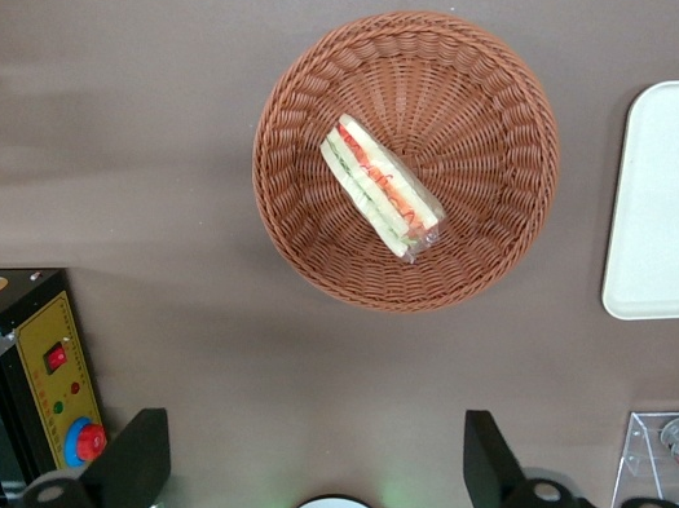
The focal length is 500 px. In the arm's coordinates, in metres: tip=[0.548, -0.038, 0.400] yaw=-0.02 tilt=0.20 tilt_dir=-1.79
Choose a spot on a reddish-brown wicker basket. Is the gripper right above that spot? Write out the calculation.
Reddish-brown wicker basket: at (427, 80)
Where the gripper would land: (355, 191)
Error right in the picture ≈ 0.068 m
Error up in the picture ≈ 0.094 m
Picture right, in the arm's axes = (cos(yaw), sin(yaw)) = (cos(-0.02), sin(-0.02)) = (1.000, -0.020)
Picture up, in the arm's axes = (-sin(yaw), cos(yaw)) = (0.020, 1.000)
Move = error right × picture right + error up × picture up = 0.068 × (1.000, -0.020) + 0.094 × (0.020, 1.000) = (0.070, 0.093) m
Goal = tip + move = (0.548, -0.038) + (0.070, 0.093) = (0.618, 0.055) m
Distance to move = √(0.070² + 0.093²) = 0.116 m
Lined up (within 0.02 m)? 0.116 ≥ 0.02, so no
